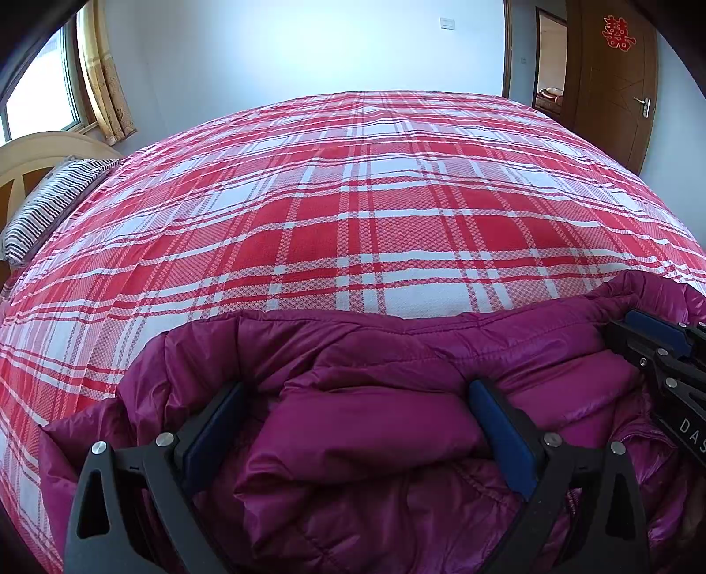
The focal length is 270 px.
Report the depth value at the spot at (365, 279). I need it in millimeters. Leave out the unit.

145

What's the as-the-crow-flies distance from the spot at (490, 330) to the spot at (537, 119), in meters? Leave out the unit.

0.698

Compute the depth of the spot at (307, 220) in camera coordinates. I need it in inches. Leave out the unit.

7.3

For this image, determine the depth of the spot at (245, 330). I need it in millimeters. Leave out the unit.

107

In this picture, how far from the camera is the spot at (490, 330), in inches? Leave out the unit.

4.2

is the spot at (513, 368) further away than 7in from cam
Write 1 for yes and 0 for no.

0

